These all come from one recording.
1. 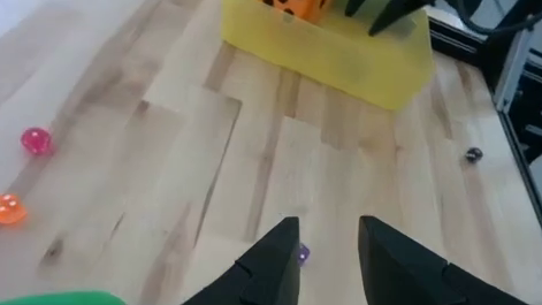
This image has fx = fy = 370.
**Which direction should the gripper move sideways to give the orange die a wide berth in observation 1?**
Right.

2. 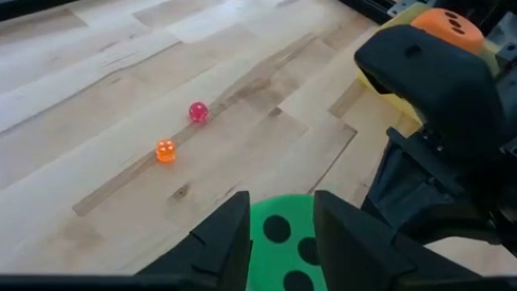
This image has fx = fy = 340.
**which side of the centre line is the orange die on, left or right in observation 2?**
Left.

